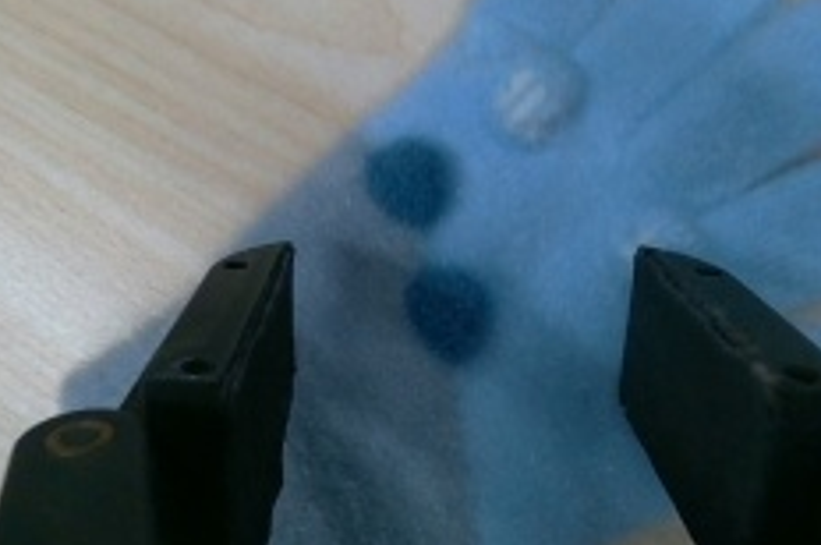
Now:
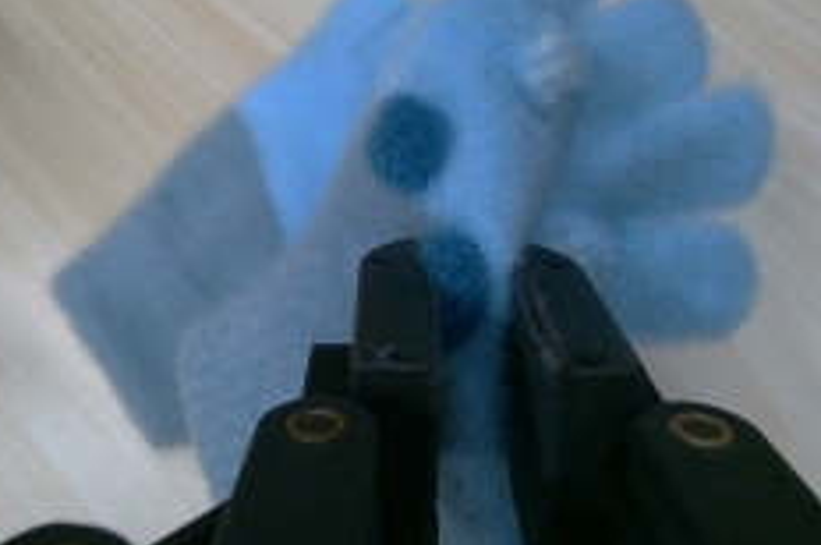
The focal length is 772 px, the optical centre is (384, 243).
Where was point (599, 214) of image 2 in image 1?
moved
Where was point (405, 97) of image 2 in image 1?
moved
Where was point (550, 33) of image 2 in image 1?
moved
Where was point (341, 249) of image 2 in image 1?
moved
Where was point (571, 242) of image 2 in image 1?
moved
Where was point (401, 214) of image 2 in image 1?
moved
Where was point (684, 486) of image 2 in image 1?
on the gripper
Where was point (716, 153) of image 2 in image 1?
moved
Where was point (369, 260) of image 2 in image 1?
on the gripper
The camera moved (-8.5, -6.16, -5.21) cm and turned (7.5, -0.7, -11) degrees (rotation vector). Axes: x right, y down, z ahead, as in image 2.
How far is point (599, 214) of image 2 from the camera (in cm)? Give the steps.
Same point in image 1: it moved, so can't triangulate
Depth by eye ≈ 10.1 cm
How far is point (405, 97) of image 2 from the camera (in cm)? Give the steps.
Same point in image 1: it moved, so can't triangulate
Depth by eye ≈ 9.6 cm
